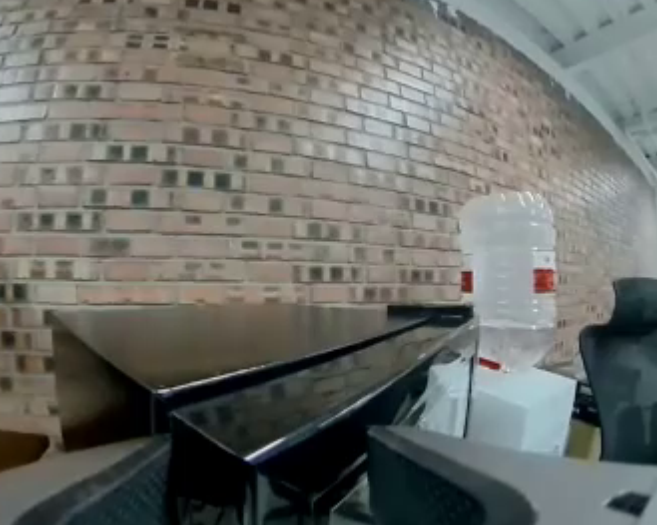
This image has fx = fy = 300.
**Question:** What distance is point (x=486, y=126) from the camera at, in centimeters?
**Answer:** Estimated at 129.1 cm.

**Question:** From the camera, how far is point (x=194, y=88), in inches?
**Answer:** The camera is 28.6 in from point (x=194, y=88).

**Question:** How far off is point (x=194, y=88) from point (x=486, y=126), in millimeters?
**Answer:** Somewhere around 1229 mm.

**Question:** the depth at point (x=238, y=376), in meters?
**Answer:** It's roughly 0.120 m from the lens.

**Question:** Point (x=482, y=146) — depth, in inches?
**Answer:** That's 49.6 in.

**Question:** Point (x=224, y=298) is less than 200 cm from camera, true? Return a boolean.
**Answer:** True

